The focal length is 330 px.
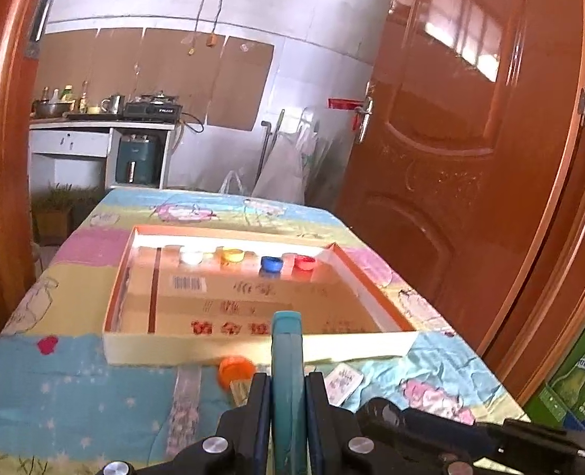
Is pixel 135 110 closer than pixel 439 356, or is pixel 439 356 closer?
pixel 439 356

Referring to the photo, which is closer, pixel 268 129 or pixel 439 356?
pixel 439 356

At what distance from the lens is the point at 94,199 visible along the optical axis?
1.69m

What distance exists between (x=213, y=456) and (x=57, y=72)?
2.53 metres

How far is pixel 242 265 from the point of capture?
0.42m

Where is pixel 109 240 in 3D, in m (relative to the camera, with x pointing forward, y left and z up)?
(0.411, 0.259, 0.005)

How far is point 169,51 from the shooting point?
1.81 meters

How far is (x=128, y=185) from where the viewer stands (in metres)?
1.69

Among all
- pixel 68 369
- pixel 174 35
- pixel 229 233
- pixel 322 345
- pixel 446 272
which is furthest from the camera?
pixel 174 35

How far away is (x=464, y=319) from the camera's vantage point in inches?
26.25

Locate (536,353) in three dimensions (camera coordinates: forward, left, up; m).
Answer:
(0.498, -0.510, -0.211)

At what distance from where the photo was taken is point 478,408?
262 mm

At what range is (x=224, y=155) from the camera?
84.93 inches

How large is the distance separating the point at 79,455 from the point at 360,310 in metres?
0.33

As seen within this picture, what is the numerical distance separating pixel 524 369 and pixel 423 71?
2.861ft

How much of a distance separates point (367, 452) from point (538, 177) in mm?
689

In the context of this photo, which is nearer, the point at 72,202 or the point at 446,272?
the point at 446,272

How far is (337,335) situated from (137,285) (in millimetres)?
208

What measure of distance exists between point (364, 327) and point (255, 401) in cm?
28.3

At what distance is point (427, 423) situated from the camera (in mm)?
136

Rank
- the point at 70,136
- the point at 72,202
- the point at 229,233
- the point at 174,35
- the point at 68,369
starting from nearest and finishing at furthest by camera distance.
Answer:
the point at 68,369 → the point at 229,233 → the point at 70,136 → the point at 72,202 → the point at 174,35

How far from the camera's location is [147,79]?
72.22 inches

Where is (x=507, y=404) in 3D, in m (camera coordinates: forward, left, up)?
(0.274, -0.251, -0.178)
